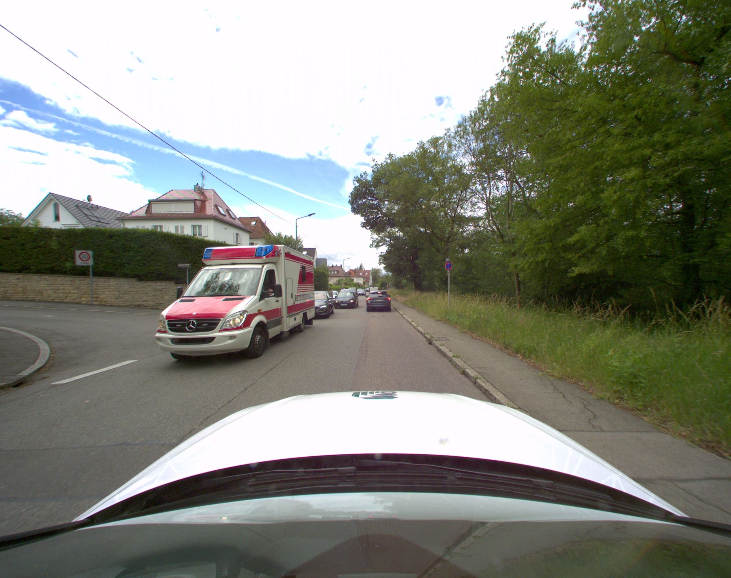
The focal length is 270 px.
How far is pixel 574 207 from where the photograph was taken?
9002 mm

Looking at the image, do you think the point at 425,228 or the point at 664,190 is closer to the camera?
the point at 664,190

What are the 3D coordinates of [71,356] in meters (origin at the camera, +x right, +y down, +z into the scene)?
(-7.28, 1.67, 6.65)

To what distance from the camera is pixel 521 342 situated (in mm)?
5783

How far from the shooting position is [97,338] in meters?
8.50

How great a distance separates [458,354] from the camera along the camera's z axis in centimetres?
582

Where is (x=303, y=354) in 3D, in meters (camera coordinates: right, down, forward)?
(-1.56, 1.55, 6.41)

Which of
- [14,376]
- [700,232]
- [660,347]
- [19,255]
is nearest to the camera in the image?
[660,347]

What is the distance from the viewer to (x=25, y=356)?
20.7ft

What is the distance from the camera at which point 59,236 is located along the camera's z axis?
51.6ft

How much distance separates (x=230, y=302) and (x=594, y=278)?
11922 mm

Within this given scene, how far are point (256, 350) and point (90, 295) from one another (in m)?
17.0

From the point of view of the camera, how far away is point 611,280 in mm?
10908

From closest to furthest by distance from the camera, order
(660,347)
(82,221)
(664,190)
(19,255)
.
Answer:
(660,347) → (664,190) → (19,255) → (82,221)

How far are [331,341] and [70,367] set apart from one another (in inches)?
228

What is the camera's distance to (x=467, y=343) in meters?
7.05

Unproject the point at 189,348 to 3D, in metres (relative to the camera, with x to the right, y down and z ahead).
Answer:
(-3.59, 1.20, 5.42)

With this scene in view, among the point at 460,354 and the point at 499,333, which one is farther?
the point at 499,333

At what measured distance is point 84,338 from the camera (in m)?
8.49

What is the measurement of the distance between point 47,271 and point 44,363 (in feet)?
51.5

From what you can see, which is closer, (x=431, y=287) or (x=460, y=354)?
(x=460, y=354)

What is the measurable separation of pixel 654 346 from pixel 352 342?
620cm

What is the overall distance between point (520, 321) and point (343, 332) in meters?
5.64
